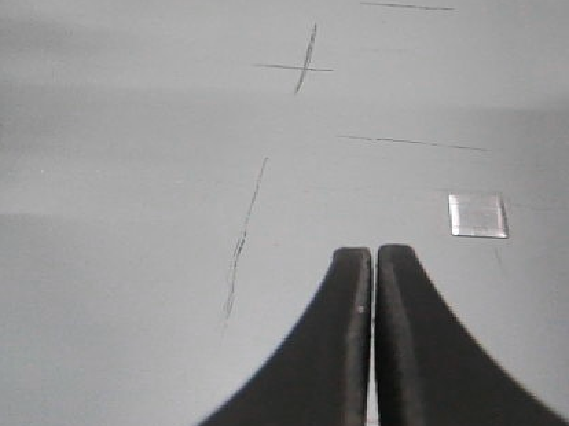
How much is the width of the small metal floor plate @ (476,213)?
Roughly 11.7 cm.
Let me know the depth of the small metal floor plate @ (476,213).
Looks like 144.2 cm.
